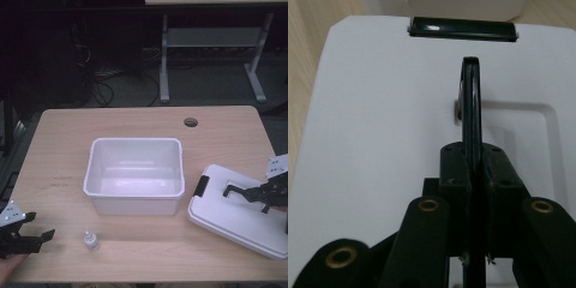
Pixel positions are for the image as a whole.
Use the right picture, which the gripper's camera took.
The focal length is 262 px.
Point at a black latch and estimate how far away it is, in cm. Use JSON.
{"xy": [462, 29], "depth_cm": 16.5}
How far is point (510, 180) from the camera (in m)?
0.076
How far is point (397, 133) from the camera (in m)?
0.133
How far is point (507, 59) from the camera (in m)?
0.163
